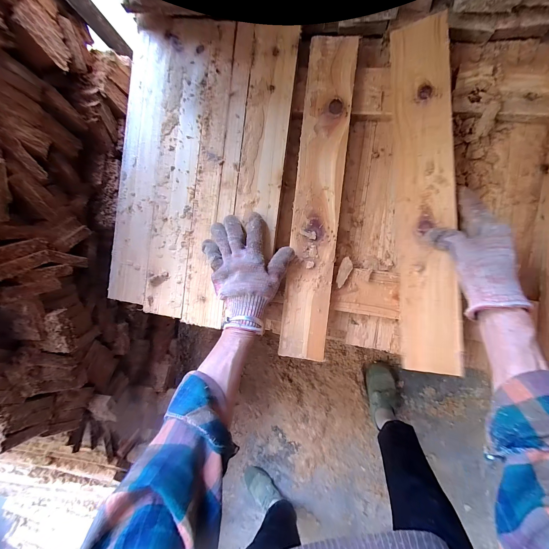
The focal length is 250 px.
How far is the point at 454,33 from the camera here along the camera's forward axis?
0.379 meters

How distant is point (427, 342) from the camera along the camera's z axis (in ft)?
1.182

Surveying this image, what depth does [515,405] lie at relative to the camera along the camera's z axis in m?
0.238

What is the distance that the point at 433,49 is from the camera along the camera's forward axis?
0.348 m

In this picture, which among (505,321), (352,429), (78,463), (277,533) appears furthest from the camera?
(352,429)

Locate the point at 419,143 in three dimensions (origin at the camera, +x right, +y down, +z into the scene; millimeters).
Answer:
(208, -188, 360)

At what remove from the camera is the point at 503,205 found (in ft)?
1.271

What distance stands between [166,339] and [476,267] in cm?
80.3

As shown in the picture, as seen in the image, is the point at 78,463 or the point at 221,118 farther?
the point at 78,463

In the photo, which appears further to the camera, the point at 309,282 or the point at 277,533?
the point at 277,533

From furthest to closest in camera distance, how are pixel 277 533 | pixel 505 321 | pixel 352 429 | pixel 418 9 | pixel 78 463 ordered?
pixel 352 429
pixel 277 533
pixel 78 463
pixel 418 9
pixel 505 321

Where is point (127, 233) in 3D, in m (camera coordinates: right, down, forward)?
(-0.262, -0.074, 0.448)

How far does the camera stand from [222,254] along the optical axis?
38.8 cm

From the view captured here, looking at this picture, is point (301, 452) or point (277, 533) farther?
point (301, 452)

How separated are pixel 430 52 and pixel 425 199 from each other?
20.3 centimetres

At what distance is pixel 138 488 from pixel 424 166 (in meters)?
0.480

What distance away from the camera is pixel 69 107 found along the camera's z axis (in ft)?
1.485

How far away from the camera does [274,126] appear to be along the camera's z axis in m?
0.398

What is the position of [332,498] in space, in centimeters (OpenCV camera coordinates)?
(21.4, 82.8, 92.8)

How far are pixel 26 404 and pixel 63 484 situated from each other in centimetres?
51.1

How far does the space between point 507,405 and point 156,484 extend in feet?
1.067

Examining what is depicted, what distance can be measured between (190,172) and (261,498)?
3.551ft

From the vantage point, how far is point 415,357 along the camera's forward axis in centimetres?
36.8
